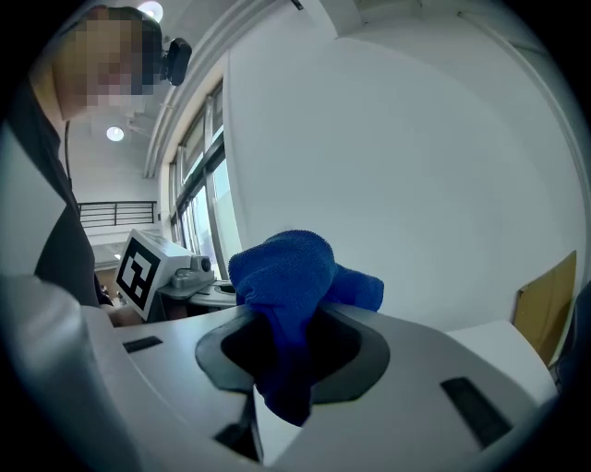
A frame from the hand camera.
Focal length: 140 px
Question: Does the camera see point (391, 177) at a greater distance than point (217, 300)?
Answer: yep

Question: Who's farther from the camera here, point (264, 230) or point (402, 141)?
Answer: point (264, 230)

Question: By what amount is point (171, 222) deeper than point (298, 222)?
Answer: 91.6 inches

